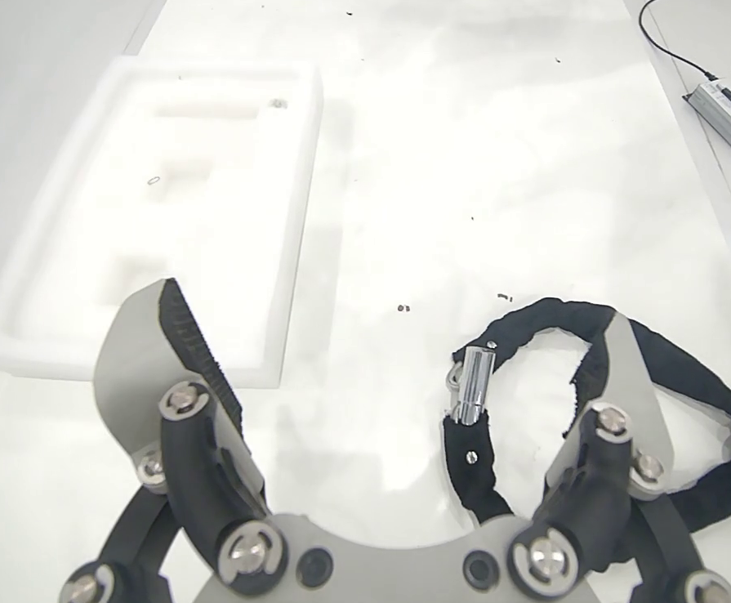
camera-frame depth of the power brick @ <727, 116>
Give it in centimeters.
It's roughly 107.8 cm from the lens.
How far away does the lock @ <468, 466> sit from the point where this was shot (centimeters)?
Somewhere near 23.8 cm.
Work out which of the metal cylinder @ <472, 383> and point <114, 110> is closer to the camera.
The metal cylinder @ <472, 383>, I think.
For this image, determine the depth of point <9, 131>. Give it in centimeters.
That's 124.1 cm.
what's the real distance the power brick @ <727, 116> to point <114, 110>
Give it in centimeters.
Looks like 160.7 cm.
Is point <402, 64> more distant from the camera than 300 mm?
yes
